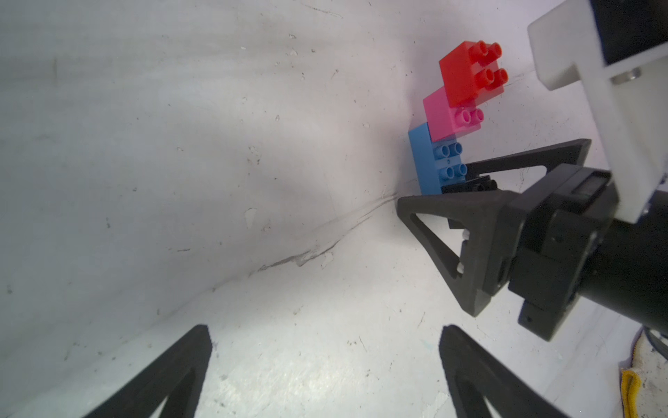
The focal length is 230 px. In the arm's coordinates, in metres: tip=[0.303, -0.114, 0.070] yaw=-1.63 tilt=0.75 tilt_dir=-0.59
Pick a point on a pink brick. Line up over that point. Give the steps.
Pink brick: at (439, 115)
Going straight down, the gripper lands at: (292, 308)
Offset right in the picture ~ 0.098 m
Offset up in the picture ~ 0.122 m
Picture right, in the arm's axes = (cos(yaw), sin(yaw)) = (cos(-1.63), sin(-1.63)) = (-0.059, -0.998)
Picture up, in the arm's axes = (-sin(yaw), cos(yaw)) = (0.998, -0.059)
Move = offset right * picture right + offset up * picture up = 0.098 * (-0.059, -0.998) + 0.122 * (0.998, -0.059) = (0.116, -0.105) m
New position = tip + move = (0.303, -0.114) + (0.116, -0.105) = (0.419, -0.219) m
Distance to move = sqrt(0.116**2 + (-0.105)**2) = 0.156 m
Lined up already (within 0.02 m)? 0.156 >= 0.02, so no
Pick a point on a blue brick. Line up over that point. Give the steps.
Blue brick: at (424, 159)
Going straight down, the gripper lands at: (292, 308)
Offset right in the picture ~ 0.101 m
Offset up in the picture ~ 0.097 m
Picture right, in the arm's axes = (cos(yaw), sin(yaw)) = (cos(-1.63), sin(-1.63)) = (-0.059, -0.998)
Picture up, in the arm's axes = (-sin(yaw), cos(yaw)) = (0.998, -0.059)
Move = offset right * picture right + offset up * picture up = 0.101 * (-0.059, -0.998) + 0.097 * (0.998, -0.059) = (0.091, -0.107) m
New position = tip + move = (0.303, -0.114) + (0.091, -0.107) = (0.394, -0.221) m
Distance to move = sqrt(0.091**2 + (-0.107)**2) = 0.140 m
Lined up already (within 0.02 m)? 0.140 >= 0.02, so no
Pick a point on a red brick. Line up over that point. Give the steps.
Red brick: at (456, 76)
Going straight down, the gripper lands at: (292, 308)
Offset right in the picture ~ 0.096 m
Offset up in the picture ~ 0.139 m
Picture right, in the arm's axes = (cos(yaw), sin(yaw)) = (cos(-1.63), sin(-1.63)) = (-0.059, -0.998)
Picture up, in the arm's axes = (-sin(yaw), cos(yaw)) = (0.998, -0.059)
Move = offset right * picture right + offset up * picture up = 0.096 * (-0.059, -0.998) + 0.139 * (0.998, -0.059) = (0.133, -0.104) m
New position = tip + move = (0.303, -0.114) + (0.133, -0.104) = (0.436, -0.218) m
Distance to move = sqrt(0.133**2 + (-0.104)**2) = 0.169 m
Lined up already (within 0.02 m)? 0.169 >= 0.02, so no
